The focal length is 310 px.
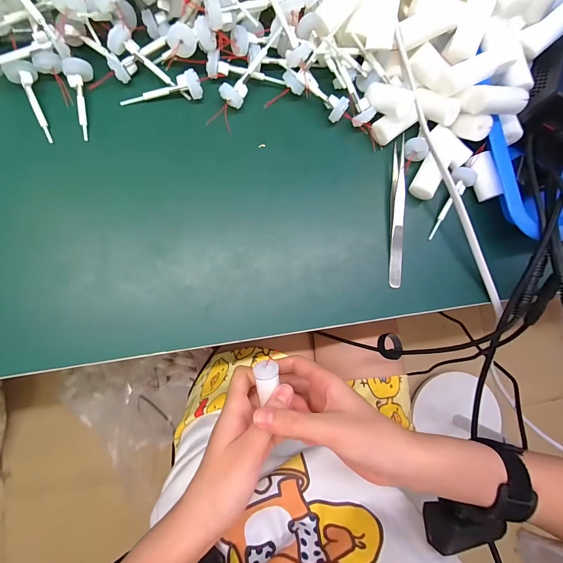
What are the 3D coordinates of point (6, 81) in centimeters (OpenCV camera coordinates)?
(-21.6, -15.7, 24.0)

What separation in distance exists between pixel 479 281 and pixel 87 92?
0.369 metres

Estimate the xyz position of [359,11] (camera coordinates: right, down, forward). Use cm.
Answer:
(6.1, -21.3, 24.5)

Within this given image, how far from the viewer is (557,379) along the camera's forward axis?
1198mm

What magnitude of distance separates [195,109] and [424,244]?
0.761 ft

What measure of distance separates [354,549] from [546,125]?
40.2 cm

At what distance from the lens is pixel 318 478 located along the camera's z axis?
33.6cm

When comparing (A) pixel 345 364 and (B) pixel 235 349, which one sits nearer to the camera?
(A) pixel 345 364

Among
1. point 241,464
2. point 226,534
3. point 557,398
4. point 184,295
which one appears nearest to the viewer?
point 241,464

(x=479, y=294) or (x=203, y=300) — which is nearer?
(x=203, y=300)

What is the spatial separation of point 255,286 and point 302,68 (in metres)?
0.187

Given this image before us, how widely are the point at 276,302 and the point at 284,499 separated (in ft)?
0.704

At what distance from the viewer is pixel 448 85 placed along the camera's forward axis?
263mm

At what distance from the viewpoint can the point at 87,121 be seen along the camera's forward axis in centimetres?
24.9

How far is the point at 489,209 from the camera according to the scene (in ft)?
0.926

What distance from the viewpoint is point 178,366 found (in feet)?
2.642

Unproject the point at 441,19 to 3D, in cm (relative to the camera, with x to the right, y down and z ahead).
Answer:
(12.4, -20.5, 24.3)

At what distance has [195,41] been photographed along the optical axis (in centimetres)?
24.1

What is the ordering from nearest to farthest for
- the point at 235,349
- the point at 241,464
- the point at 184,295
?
the point at 241,464, the point at 184,295, the point at 235,349

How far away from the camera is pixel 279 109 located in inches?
10.72

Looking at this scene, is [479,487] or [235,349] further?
[235,349]

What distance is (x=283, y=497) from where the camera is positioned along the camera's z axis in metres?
0.321

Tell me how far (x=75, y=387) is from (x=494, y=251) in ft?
3.015
